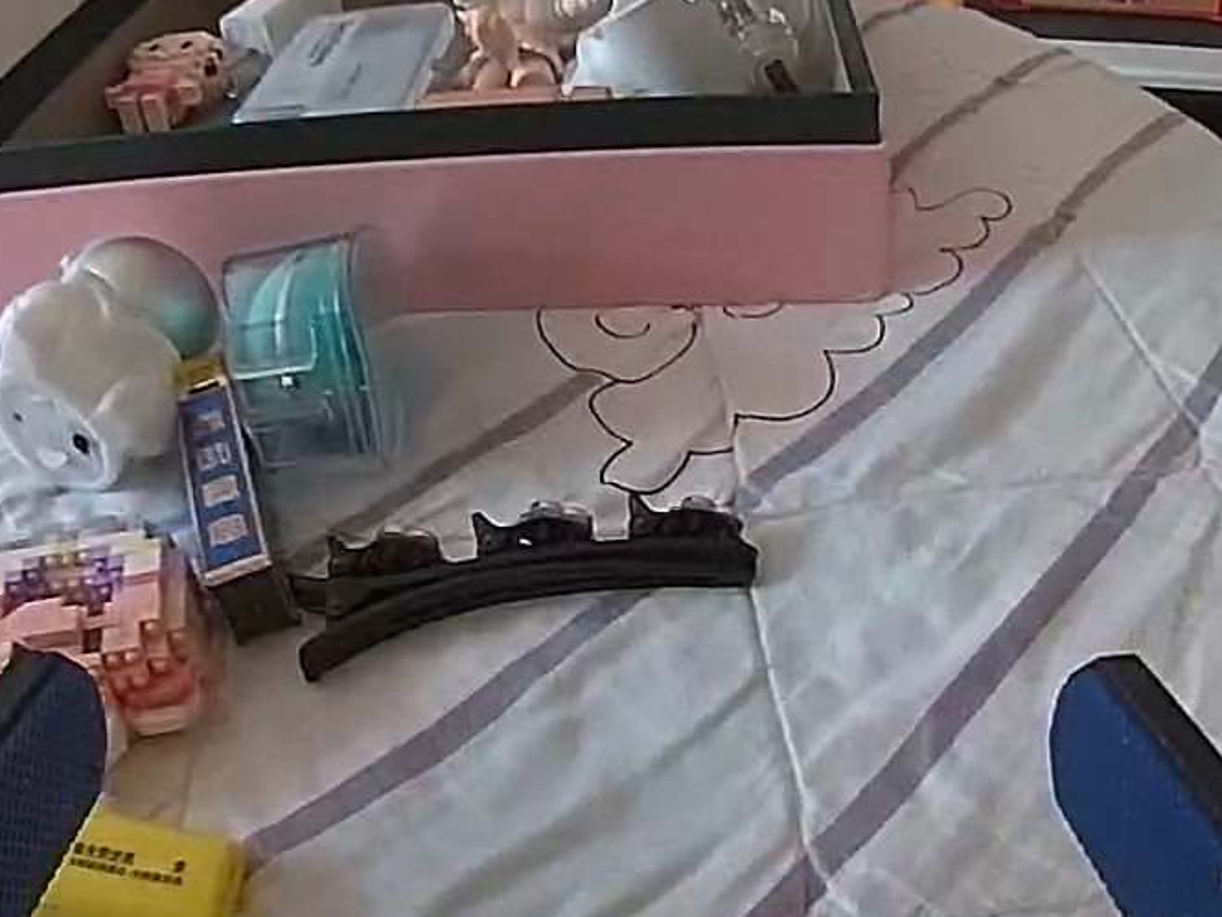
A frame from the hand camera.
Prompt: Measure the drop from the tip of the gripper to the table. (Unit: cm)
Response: 6.4

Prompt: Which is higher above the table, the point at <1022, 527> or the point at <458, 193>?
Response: point at <458, 193>

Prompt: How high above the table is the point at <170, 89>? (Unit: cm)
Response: 2.3

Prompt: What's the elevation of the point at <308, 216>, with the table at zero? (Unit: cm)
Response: 3.0

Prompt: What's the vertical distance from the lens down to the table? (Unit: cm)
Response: 17.1

